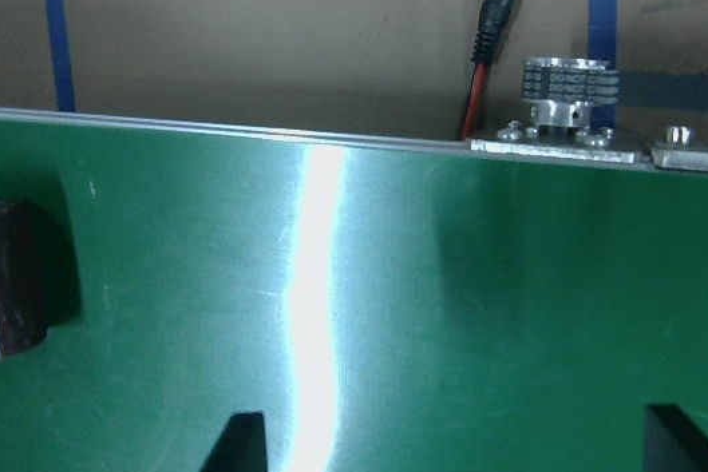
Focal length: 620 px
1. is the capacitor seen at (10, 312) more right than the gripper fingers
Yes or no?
no
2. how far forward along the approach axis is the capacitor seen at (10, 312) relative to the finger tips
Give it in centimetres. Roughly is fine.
6 cm
